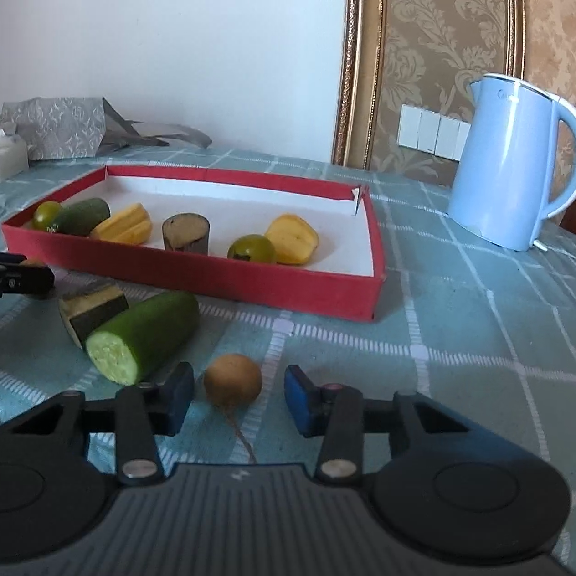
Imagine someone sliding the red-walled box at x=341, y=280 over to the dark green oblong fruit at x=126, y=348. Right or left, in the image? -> Left
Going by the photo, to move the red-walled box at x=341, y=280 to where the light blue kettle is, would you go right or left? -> Right
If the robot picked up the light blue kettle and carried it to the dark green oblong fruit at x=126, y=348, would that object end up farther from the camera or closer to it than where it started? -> Closer
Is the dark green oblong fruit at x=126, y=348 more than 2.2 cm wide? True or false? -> True
